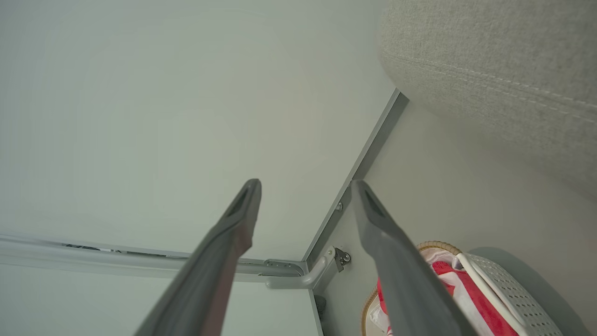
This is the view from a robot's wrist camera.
Q: How far is the clothing at column 475, row 303 from me, looking through this camera in m? Answer in a sentence.
A: It's roughly 0.287m from the lens.
Q: How far does the spot at pixel column 253, row 313 lie from the point of view of this shot in m? Tell me briefly.
A: Estimated at 0.702m.
Q: From this vantage point, how far off is the spot at pixel column 433, row 148 in m? Answer in a sentence.
A: The depth is 0.578m.
